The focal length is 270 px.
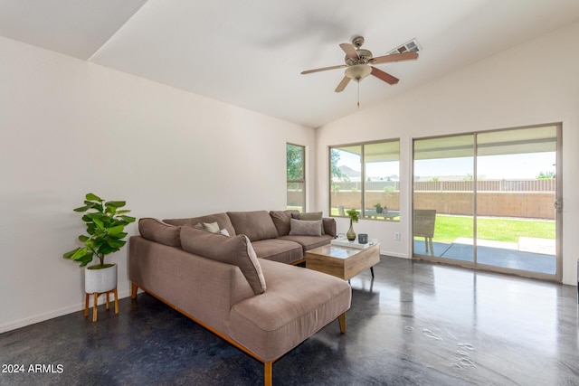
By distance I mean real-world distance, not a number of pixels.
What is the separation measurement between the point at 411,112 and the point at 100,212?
4787 mm

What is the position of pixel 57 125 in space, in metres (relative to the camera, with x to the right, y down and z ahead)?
(-2.28, -0.67, 2.63)

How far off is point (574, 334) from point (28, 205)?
4.94 m

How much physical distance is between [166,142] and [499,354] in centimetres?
397

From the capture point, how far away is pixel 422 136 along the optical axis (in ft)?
15.2

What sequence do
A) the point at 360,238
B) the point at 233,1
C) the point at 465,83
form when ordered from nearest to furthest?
the point at 233,1 → the point at 360,238 → the point at 465,83

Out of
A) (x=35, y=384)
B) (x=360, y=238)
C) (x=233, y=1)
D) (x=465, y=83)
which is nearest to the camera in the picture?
(x=35, y=384)

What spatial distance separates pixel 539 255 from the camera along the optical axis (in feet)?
12.4

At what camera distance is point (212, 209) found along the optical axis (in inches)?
160

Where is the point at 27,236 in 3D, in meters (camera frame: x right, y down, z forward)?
(-2.42, 0.40, 2.47)

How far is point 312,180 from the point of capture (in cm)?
601

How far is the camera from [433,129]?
4.51m

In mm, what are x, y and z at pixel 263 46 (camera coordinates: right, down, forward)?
(-283, -1606, 2936)

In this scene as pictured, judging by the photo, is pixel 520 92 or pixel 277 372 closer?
pixel 277 372

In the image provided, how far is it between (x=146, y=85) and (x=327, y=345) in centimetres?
346

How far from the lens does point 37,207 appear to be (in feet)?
8.27

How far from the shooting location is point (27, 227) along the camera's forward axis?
8.11 feet

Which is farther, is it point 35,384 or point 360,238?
point 360,238

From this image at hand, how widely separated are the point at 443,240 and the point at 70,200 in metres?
5.19

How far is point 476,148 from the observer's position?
4223 millimetres

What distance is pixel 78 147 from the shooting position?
277 centimetres

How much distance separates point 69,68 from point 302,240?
11.2 ft
